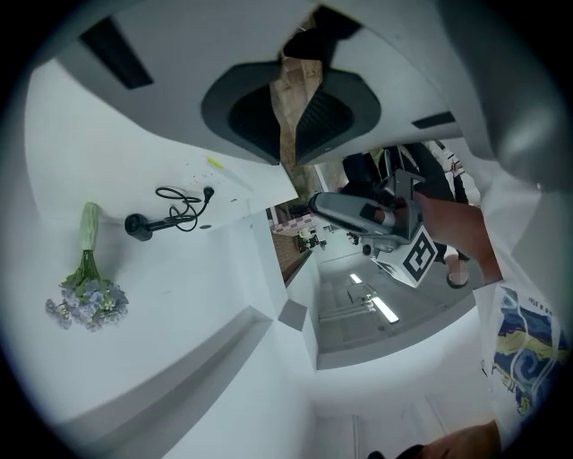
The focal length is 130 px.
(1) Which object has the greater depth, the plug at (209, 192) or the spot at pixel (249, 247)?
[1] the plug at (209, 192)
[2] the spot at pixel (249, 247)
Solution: [2] the spot at pixel (249, 247)
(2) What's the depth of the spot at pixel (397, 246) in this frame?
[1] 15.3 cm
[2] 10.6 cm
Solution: [1] 15.3 cm
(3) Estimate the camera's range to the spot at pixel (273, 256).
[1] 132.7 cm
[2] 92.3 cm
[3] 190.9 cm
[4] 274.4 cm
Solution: [1] 132.7 cm
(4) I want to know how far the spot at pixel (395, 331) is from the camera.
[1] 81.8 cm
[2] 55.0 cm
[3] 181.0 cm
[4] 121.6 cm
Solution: [3] 181.0 cm
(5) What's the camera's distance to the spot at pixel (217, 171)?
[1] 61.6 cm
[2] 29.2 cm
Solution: [2] 29.2 cm
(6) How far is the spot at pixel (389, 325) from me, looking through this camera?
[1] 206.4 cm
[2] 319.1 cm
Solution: [1] 206.4 cm
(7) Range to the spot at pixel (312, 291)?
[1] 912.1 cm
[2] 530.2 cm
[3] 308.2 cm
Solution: [3] 308.2 cm
